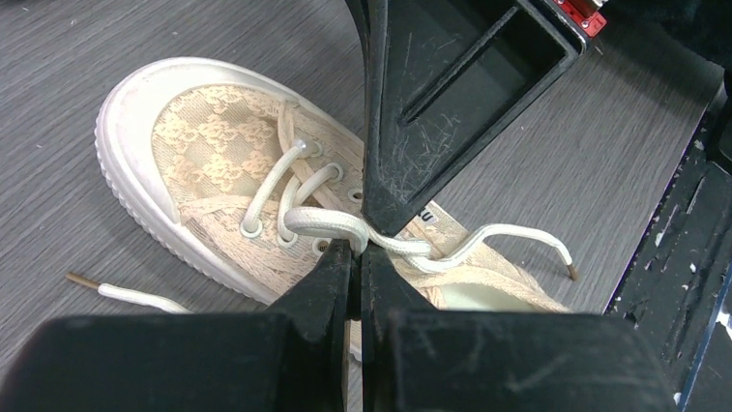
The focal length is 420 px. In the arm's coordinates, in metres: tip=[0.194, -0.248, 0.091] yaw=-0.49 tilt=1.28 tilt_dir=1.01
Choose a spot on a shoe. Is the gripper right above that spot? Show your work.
Shoe: at (232, 163)
Going straight down, the gripper lands at: (354, 247)
Gap right in the picture ~ -0.050 m
Gap up in the picture ~ 0.048 m
Picture right, in the arm's axes = (cos(yaw), sin(yaw)) = (cos(-0.49), sin(-0.49)) = (0.882, -0.471)
Picture up, in the arm's axes = (-sin(yaw), cos(yaw)) = (0.471, 0.882)
Move = gap right * picture right + gap up * picture up = -0.050 * (0.882, -0.471) + 0.048 * (0.471, 0.882) = (-0.021, 0.066) m
New position = tip + move = (0.194, -0.248) + (-0.021, 0.066) = (0.173, -0.182) m
Distance to move = sqrt((-0.021)**2 + 0.066**2) = 0.069 m
Lined up (within 0.02 m)? 0.069 >= 0.02, so no
